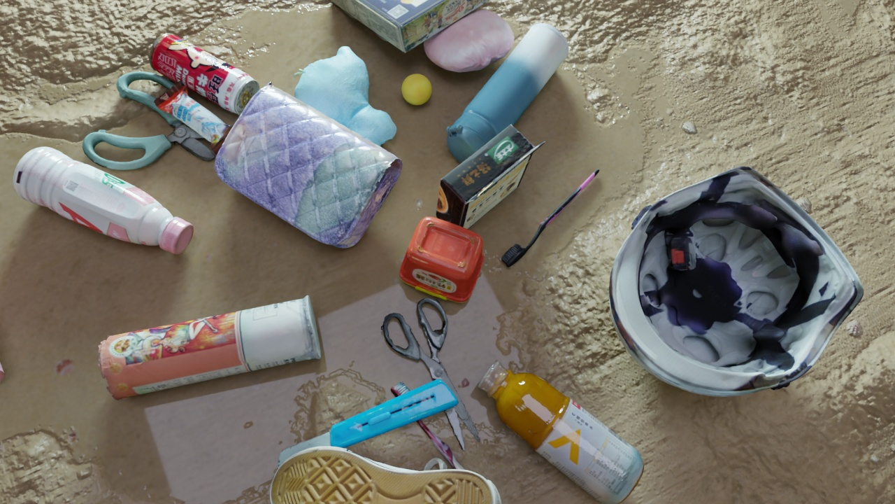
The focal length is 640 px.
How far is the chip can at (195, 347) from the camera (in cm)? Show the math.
Edges: (100, 369), (317, 326)
Real size parallel to the image plane ≈ 23.9 cm
Size in pixels = sqrt((317 - 100)^2 + (369 - 326)^2) = 221 px
Distance = focal length * real size / size in pixels = 640 * 23.9 / 221 = 69.2 cm
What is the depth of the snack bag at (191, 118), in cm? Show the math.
Edges: (165, 91), (224, 139)
Real size parallel to the image plane ≈ 9.4 cm
Size in pixels = sqrt((224 - 165)^2 + (139 - 91)^2) = 76 px
Distance = focal length * real size / size in pixels = 640 * 9.4 / 76 = 79.2 cm
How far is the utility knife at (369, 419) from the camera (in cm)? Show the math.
Edges: (279, 454), (452, 391)
Real size parallel to the image plane ≈ 19.8 cm
Size in pixels = sqrt((452 - 279)^2 + (454 - 391)^2) = 184 px
Distance = focal length * real size / size in pixels = 640 * 19.8 / 184 = 68.9 cm
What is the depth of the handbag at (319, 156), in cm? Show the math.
Edges: (233, 124), (378, 212)
Real size parallel to the image plane ≈ 20.3 cm
Size in pixels = sqrt((378 - 233)^2 + (212 - 124)^2) = 170 px
Distance = focal length * real size / size in pixels = 640 * 20.3 / 170 = 76.4 cm
